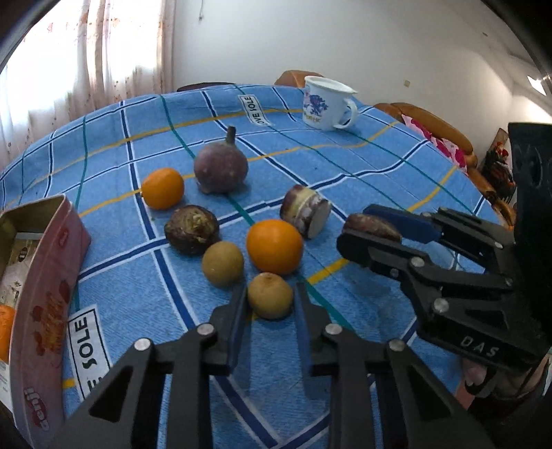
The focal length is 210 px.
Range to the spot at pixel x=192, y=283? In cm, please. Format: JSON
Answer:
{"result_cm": 12.7}
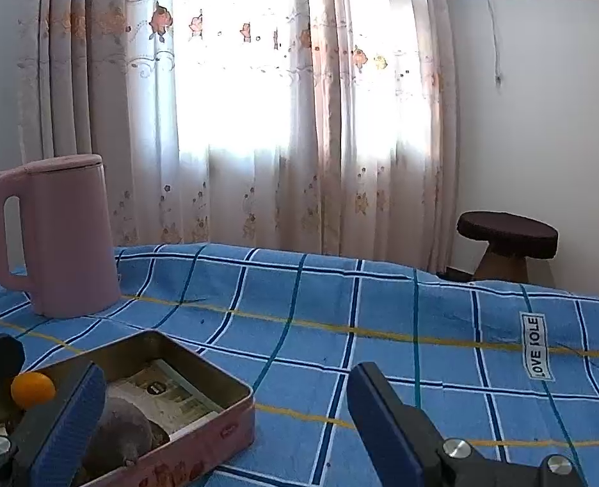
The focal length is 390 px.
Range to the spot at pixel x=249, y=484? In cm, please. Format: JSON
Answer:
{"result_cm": 23.8}
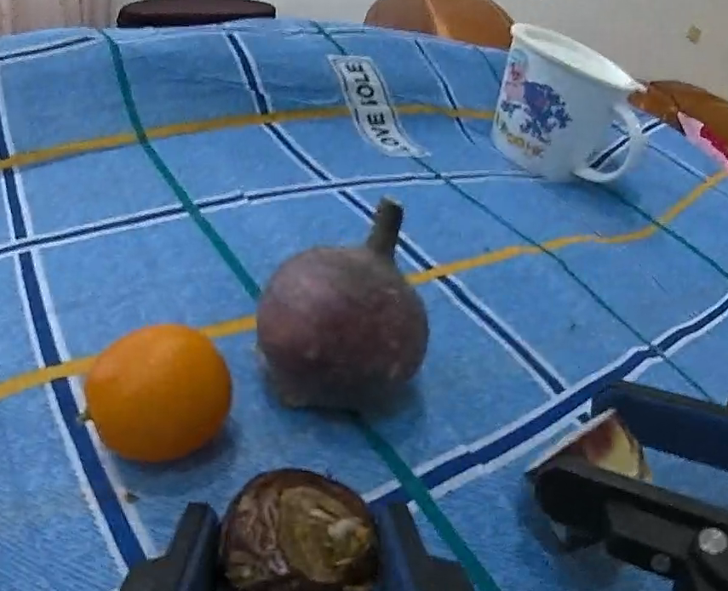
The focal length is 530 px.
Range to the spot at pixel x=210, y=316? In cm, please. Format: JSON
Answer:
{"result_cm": 17.5}
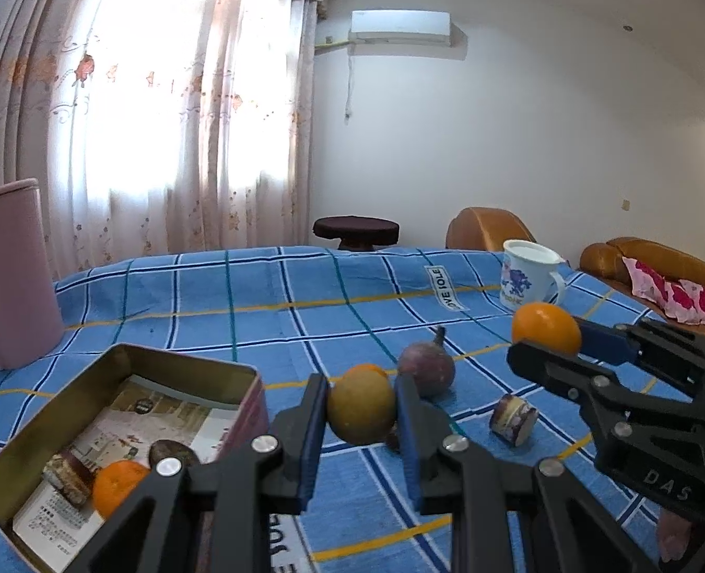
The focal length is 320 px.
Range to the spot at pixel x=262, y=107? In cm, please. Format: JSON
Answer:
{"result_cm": 173.7}
